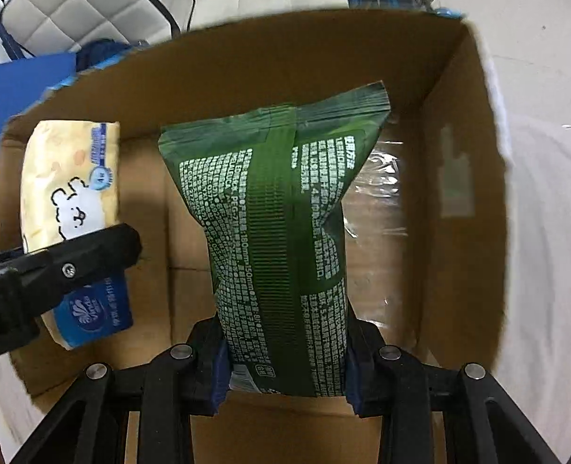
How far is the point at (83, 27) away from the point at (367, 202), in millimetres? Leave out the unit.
906

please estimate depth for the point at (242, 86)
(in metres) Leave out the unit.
0.167

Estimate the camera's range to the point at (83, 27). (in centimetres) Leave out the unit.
51.5

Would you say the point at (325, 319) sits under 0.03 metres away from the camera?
No.

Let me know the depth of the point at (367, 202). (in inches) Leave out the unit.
8.6

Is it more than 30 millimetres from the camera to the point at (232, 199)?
Yes.

